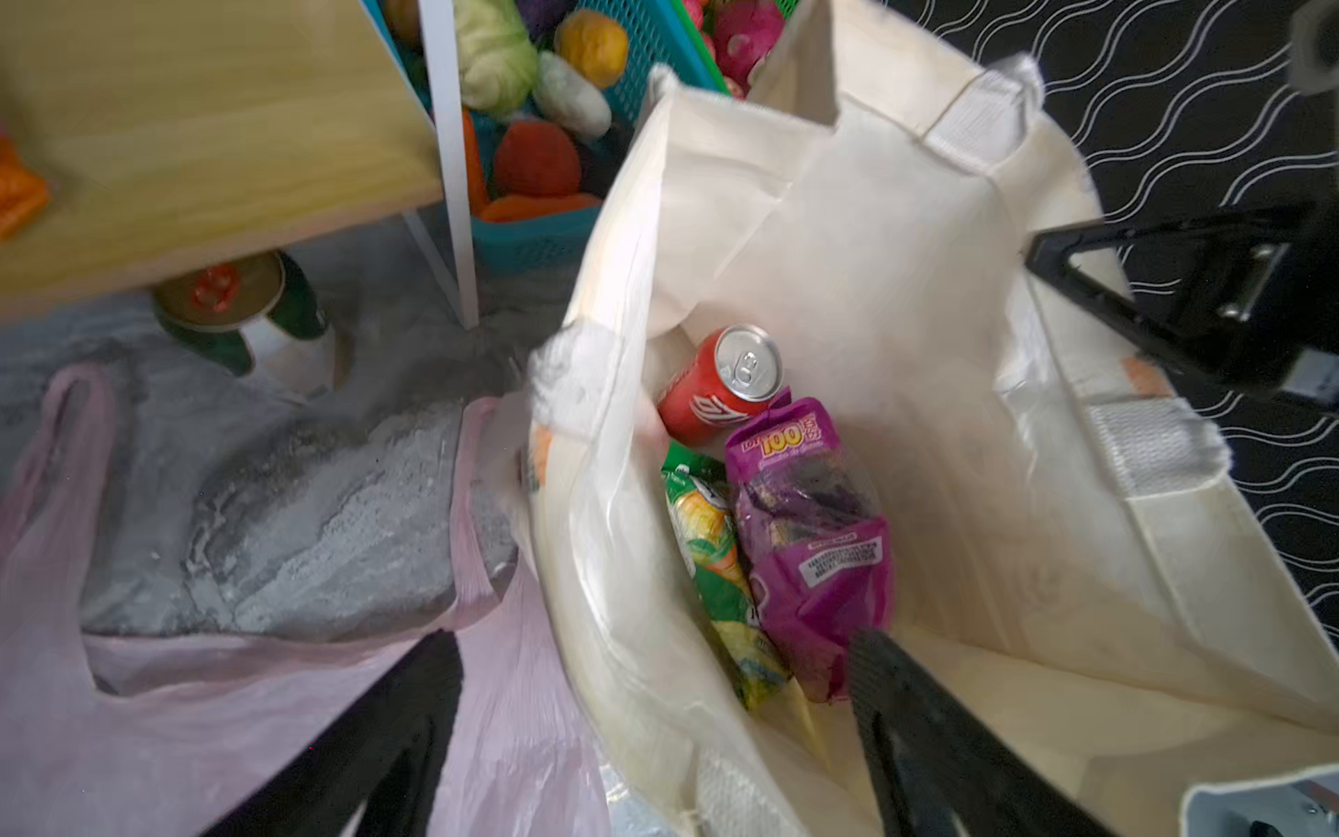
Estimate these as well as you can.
> To crop the magenta snack pouch out of the photo while keeping the cabbage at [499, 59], which edge should you trim from: top or bottom?
Bottom.
> Which side of the pink plastic bag at [146, 759] do I nudge, left or right, so it ends up farther from the middle of the image?
Right.
> If you listed the objects in the order a Hebrew reader scans a line, which comes last, the magenta snack pouch or the cabbage?
The cabbage.
> Which side of the image, left or right, is farther from the pink plastic bag at [146, 759]?
Right.
